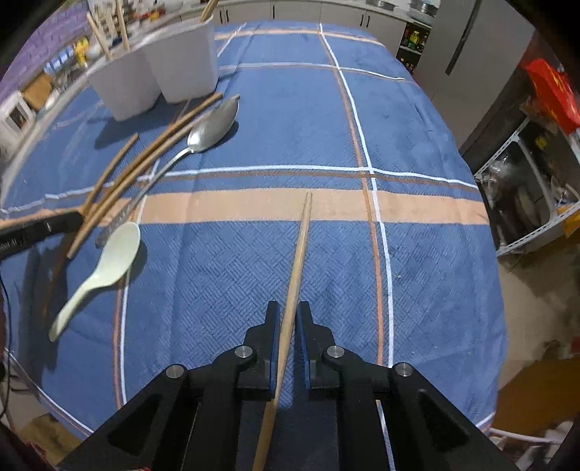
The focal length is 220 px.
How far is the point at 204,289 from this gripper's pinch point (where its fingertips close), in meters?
0.054

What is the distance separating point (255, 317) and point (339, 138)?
158 mm

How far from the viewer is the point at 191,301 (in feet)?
0.425

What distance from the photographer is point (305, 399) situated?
0.110m

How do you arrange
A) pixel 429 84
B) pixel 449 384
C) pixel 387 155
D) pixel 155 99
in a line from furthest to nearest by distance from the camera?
pixel 429 84 > pixel 155 99 > pixel 387 155 > pixel 449 384

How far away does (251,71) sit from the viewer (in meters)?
0.216

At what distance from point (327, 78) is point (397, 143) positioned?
131 mm

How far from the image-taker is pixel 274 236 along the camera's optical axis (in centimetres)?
14.4

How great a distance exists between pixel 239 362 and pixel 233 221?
9.8 cm

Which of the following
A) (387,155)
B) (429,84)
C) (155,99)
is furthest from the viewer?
(429,84)

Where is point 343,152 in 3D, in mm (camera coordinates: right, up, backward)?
(47, 81, -167)

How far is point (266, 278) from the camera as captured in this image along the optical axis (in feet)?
0.443

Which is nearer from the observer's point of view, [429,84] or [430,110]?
[430,110]

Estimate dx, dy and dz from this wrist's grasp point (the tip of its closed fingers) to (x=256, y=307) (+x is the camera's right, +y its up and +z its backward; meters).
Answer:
(-0.019, 0.003, 0.000)

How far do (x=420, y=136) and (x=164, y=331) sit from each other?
0.286m

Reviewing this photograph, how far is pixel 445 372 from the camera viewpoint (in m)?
0.110

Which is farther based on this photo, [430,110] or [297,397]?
[430,110]

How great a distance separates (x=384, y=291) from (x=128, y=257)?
17.3 centimetres

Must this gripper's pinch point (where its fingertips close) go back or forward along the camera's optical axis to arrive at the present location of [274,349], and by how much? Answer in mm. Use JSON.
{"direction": "back", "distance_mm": 46}

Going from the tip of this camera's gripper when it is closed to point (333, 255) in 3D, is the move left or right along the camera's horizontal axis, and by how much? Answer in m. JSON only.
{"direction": "right", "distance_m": 0.029}

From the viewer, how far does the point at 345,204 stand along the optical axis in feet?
0.497

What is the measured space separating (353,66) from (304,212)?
271 millimetres

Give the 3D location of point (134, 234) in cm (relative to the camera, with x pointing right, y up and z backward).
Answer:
(-10.5, 1.1, -12.8)

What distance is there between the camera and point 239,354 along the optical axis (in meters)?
0.076

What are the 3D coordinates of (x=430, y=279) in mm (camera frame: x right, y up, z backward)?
(102, -21, -133)

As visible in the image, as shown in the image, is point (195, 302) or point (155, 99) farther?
point (155, 99)

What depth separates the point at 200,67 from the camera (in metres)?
0.158
